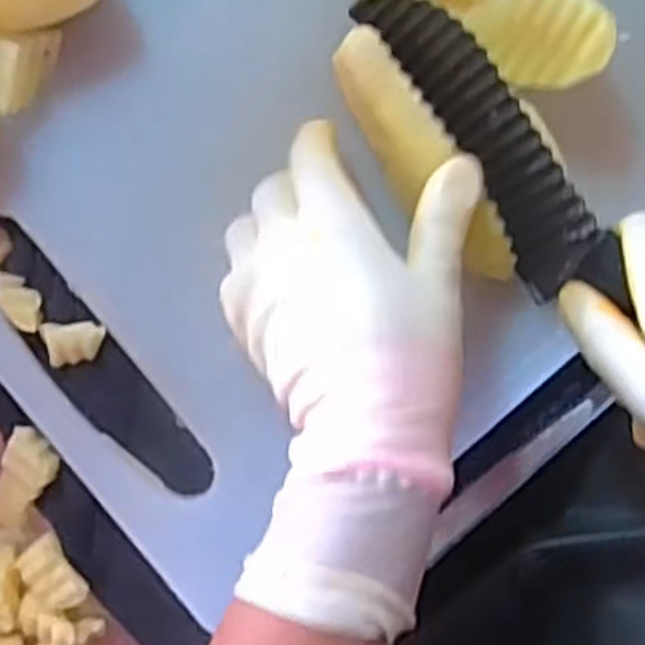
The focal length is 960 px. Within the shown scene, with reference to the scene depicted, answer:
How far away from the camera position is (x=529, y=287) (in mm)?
414

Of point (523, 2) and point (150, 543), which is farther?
point (150, 543)

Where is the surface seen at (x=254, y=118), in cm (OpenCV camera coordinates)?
(-3.1, -9.2, 42.5)

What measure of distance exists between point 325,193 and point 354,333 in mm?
56

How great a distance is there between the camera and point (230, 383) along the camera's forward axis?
0.421 meters

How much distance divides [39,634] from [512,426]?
0.723ft

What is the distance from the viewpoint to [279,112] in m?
0.426

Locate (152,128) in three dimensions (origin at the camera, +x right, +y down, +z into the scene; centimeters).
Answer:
(-7.6, -8.7, 42.3)

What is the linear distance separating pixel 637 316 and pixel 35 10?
0.877ft

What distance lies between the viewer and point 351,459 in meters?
0.331

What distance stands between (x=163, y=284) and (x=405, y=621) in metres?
0.179

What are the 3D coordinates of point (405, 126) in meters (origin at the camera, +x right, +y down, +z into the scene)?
(0.034, -0.080, 0.385)

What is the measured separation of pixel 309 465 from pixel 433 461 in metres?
0.045

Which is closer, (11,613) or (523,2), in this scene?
(523,2)

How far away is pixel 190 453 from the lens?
0.421 metres

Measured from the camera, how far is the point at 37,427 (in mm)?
417

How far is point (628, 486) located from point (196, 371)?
204 millimetres

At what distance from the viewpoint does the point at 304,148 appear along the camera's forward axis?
0.373 meters

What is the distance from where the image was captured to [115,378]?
428mm

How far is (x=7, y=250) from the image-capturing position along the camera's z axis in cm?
42.6

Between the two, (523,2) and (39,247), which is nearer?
(523,2)
